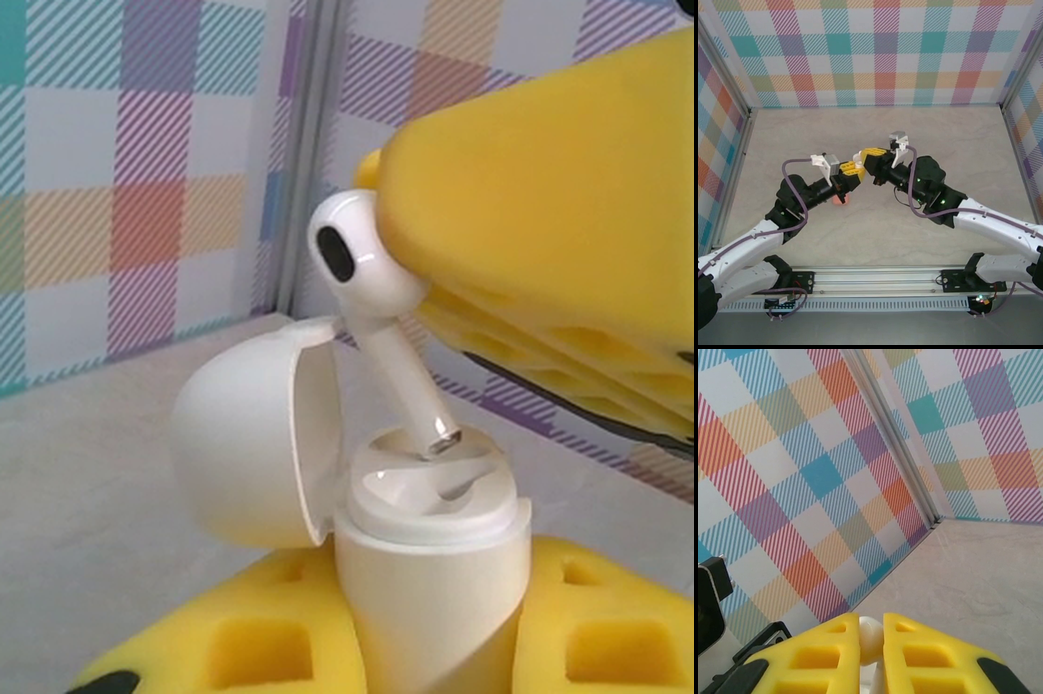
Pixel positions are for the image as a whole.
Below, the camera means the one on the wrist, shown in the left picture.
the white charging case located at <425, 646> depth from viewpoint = 7 centimetres.
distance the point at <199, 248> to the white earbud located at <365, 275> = 78 centimetres.
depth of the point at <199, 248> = 83 centimetres.
